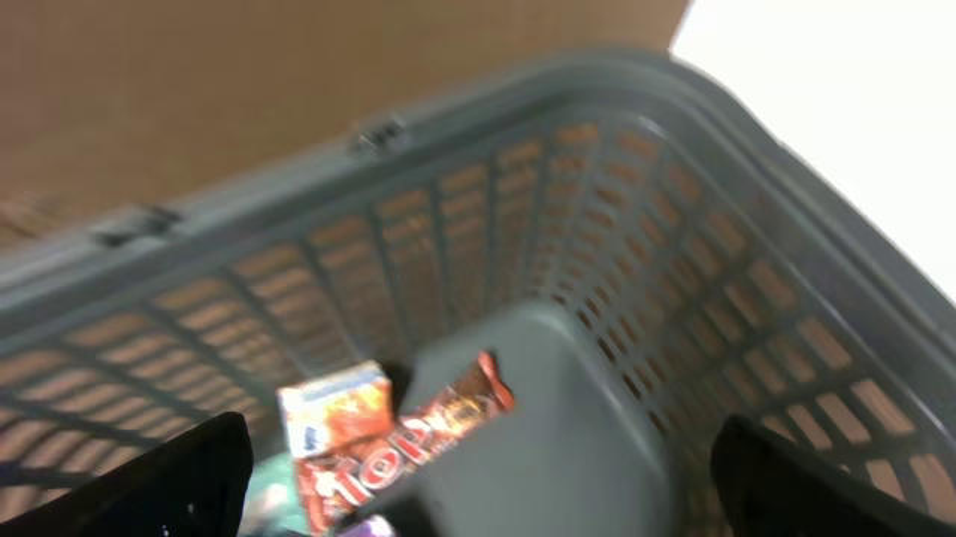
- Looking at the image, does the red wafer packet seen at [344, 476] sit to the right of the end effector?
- No
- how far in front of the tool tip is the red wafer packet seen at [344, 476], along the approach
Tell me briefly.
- Roughly 17.1 centimeters.
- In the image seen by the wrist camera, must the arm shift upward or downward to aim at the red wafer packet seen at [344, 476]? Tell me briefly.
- Move the hand down.
